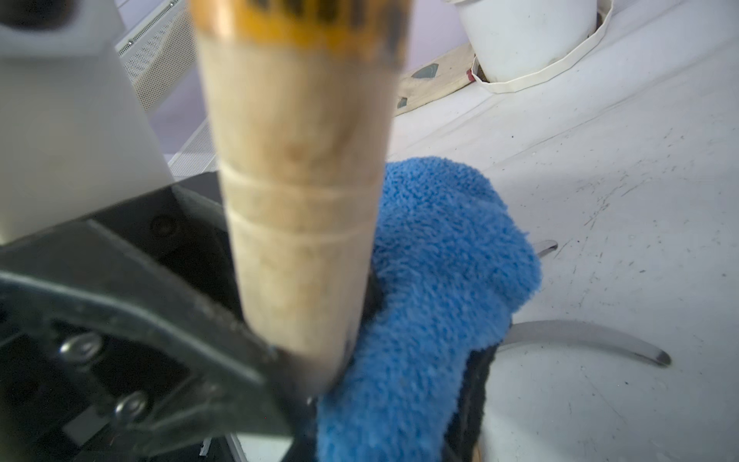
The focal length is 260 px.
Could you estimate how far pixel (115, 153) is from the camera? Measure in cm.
Maybe 9.0cm.

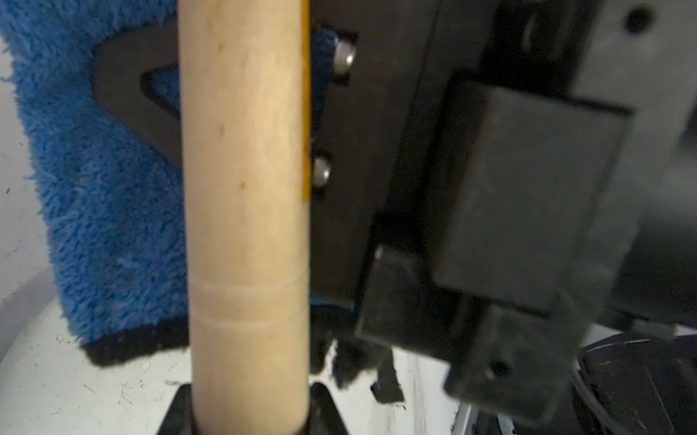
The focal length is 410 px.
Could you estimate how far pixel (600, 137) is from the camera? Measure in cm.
Maybe 5.7cm.

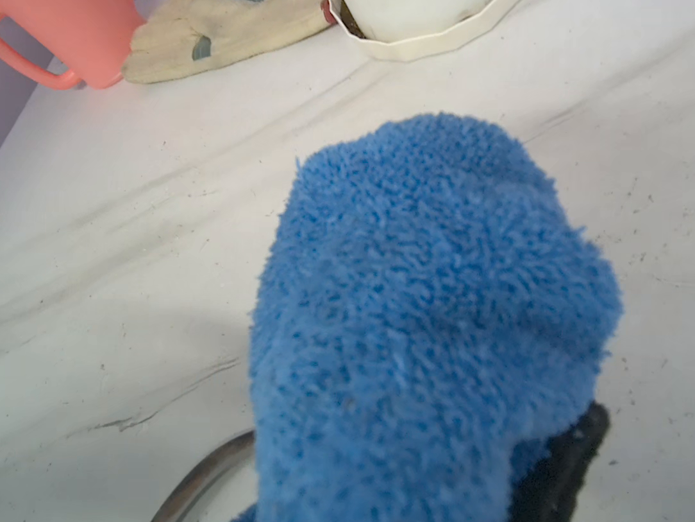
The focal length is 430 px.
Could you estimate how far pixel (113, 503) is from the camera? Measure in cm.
Maybe 27.1cm.

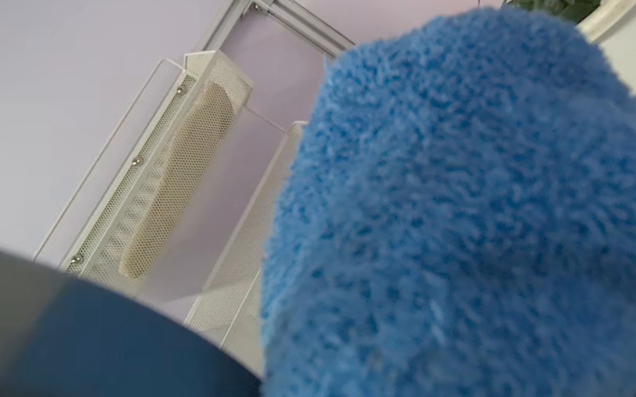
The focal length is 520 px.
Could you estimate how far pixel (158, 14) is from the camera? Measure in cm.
Maybe 80.4cm.

